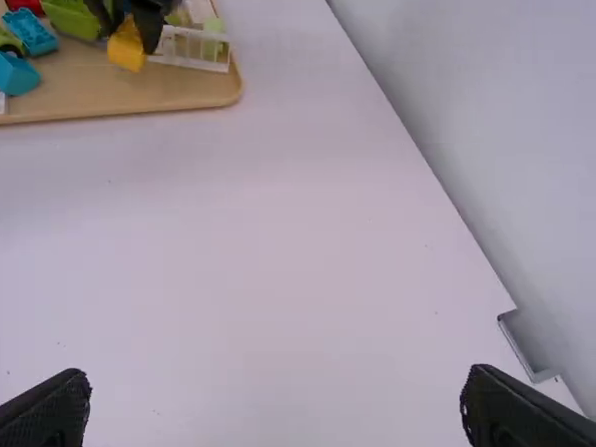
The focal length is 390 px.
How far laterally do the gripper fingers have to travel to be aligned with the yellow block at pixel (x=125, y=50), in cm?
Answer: left: 14.9cm
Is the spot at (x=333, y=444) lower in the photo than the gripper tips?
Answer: yes
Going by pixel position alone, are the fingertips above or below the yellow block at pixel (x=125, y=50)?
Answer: below
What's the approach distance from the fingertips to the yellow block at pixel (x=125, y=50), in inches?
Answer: 13.9in
